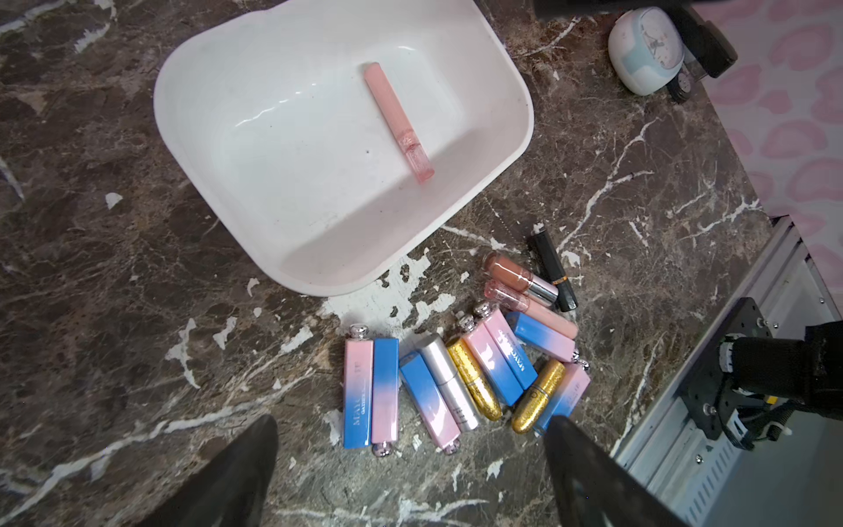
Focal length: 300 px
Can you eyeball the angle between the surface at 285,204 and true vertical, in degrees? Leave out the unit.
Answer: 89
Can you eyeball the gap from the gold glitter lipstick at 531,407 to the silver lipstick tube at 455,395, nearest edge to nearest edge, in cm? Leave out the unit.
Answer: 4.4
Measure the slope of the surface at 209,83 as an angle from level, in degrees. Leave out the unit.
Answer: 84
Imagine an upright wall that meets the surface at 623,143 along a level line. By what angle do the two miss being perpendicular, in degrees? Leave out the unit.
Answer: 0
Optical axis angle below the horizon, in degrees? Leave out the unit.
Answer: 67
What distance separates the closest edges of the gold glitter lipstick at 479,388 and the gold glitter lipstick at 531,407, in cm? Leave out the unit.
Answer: 2.0
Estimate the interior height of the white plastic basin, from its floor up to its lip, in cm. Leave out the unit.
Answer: 6.2
